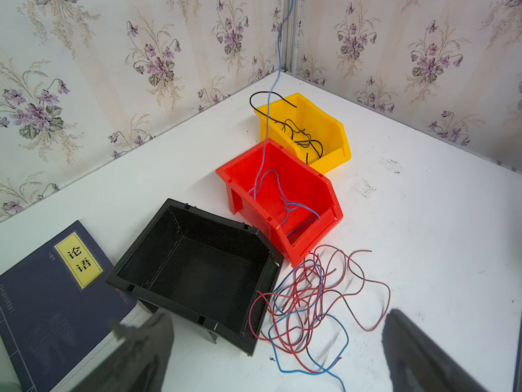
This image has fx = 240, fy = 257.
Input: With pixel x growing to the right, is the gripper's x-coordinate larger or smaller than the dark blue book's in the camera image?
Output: larger
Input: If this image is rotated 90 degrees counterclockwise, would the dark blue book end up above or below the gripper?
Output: below
